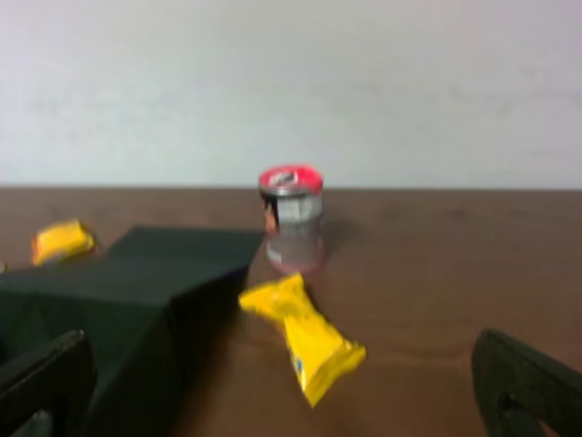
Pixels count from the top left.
Which is closer to the hand's fingertips, the red-topped chip can @ (291, 200) or the dark teal container @ (123, 304)? -> the dark teal container
How far would the fingers have to move in a straight line to touch the yellow packet @ (304, 334) in millimetres? -> approx. 223 mm
